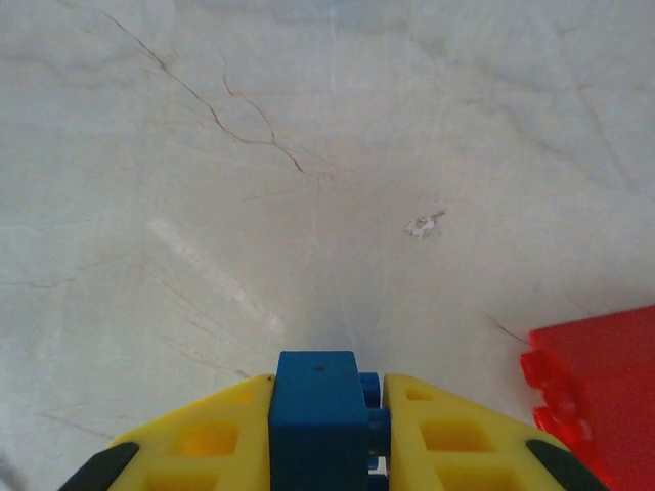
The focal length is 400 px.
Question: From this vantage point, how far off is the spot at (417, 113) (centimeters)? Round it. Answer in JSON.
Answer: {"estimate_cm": 11}

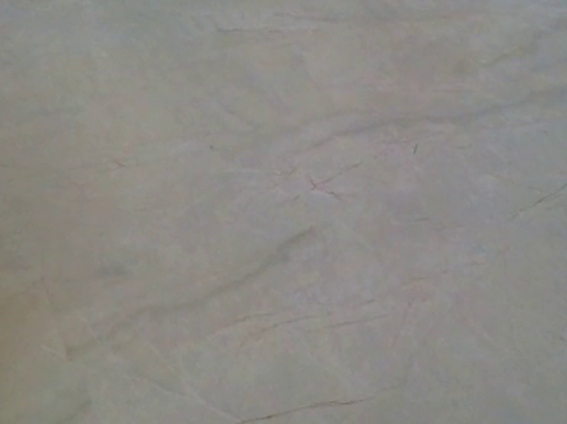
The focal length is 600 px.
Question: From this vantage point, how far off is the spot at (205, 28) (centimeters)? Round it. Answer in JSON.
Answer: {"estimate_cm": 33}

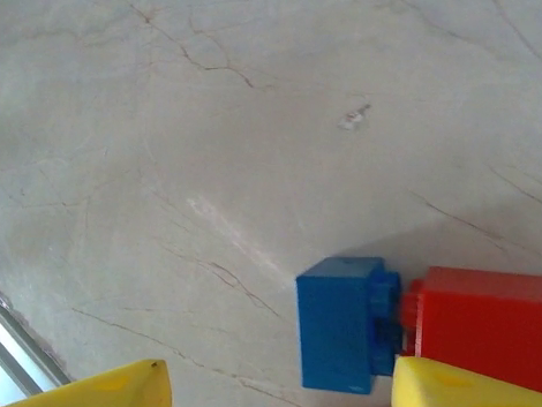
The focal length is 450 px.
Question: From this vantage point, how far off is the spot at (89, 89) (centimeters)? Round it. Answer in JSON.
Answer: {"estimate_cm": 19}

